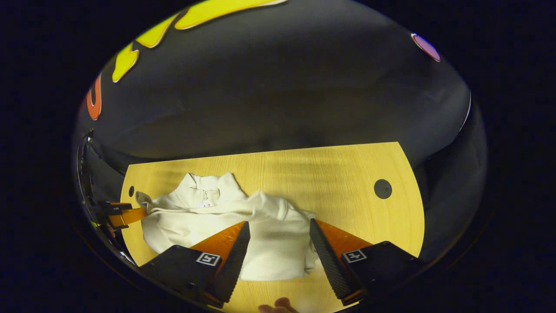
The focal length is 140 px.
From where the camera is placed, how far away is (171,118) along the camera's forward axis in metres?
0.236

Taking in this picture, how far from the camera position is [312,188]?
0.302 meters

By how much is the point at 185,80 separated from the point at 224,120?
13.0cm

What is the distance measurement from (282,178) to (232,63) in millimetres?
284

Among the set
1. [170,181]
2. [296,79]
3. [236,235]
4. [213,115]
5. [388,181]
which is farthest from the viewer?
[170,181]

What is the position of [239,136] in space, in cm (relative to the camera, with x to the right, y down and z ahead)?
(-9.3, -6.2, 31.5)

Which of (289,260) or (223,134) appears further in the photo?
(223,134)

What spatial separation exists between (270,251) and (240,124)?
0.302 metres

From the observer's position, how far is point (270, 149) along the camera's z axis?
0.367 m

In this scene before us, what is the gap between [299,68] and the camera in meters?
0.170

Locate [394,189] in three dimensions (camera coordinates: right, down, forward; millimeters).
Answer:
(305, 88, 268)

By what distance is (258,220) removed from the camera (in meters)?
0.258

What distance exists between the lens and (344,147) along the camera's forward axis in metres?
0.361

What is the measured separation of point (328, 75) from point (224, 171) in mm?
336

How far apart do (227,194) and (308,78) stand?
1.006ft

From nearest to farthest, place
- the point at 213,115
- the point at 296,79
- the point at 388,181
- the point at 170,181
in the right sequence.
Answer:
1. the point at 296,79
2. the point at 213,115
3. the point at 388,181
4. the point at 170,181

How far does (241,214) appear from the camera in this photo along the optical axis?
26.6 cm

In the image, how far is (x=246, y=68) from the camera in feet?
0.544

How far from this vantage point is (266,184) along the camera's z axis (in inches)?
12.46

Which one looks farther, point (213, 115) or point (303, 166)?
point (303, 166)

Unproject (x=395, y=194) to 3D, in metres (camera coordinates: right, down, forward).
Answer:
(0.304, 0.103, 0.259)

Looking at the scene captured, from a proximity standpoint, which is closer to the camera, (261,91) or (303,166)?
(261,91)

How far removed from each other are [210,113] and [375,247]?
0.325 metres
